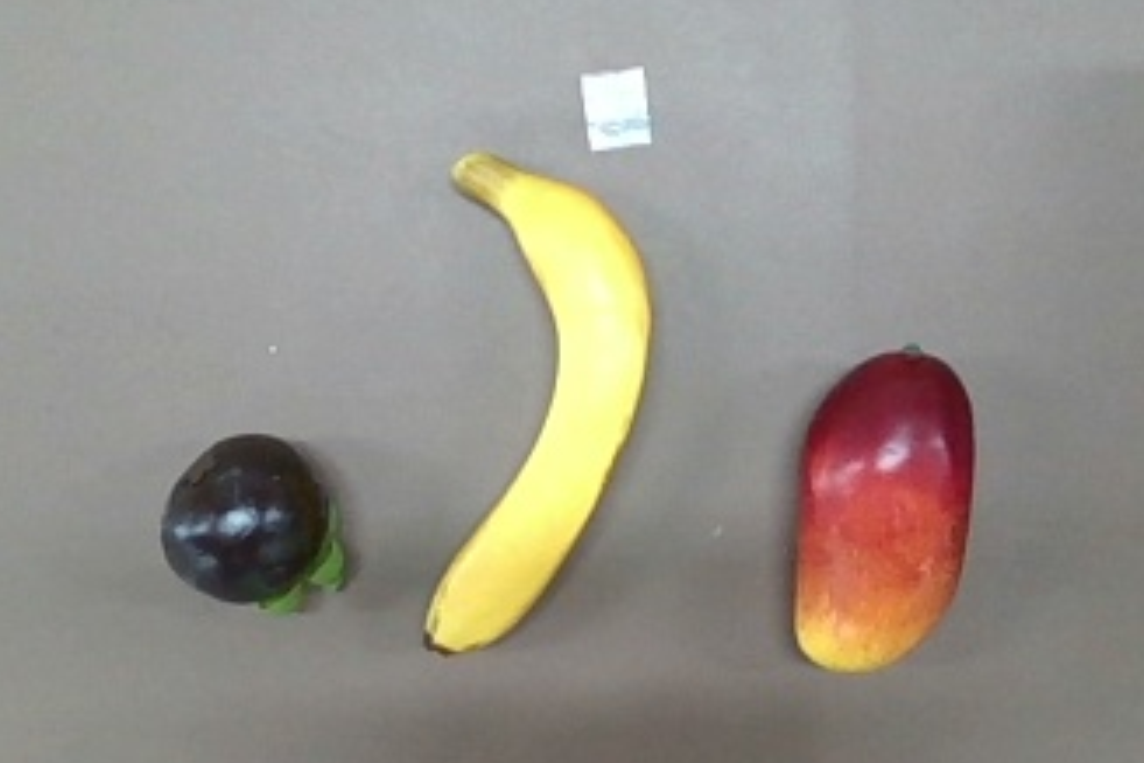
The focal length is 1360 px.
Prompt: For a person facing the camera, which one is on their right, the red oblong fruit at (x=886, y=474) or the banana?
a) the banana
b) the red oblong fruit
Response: a

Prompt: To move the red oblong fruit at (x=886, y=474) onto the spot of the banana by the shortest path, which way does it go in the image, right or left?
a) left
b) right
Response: a

